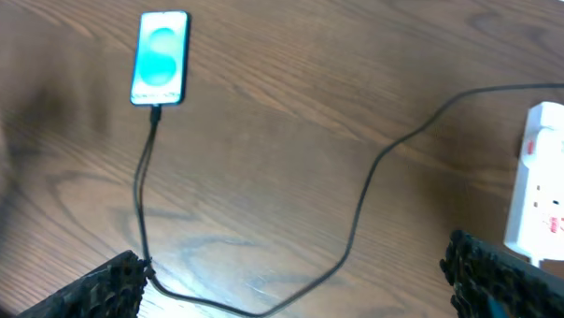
For the log: distance between the surface at x=275, y=214 and the slim phone at x=161, y=58?
Options: 6.6 cm | 28.3 cm | 13.7 cm
28.3 cm
depth of the slim phone at x=161, y=58
Options: 65.8 cm | 44.4 cm
44.4 cm
From this vantage point, how far off is the surface at x=422, y=239?
Options: 38.1 cm | 21.6 cm
38.1 cm
Work out how far the thin charger at x=138, y=206 is from the surface at x=21, y=112.
Options: 13.6 cm | 23.3 cm | 8.0 cm
23.3 cm
what is distance of the thin charger at x=138, y=206 to the camera
Options: 39.7 cm | 79.1 cm
39.7 cm
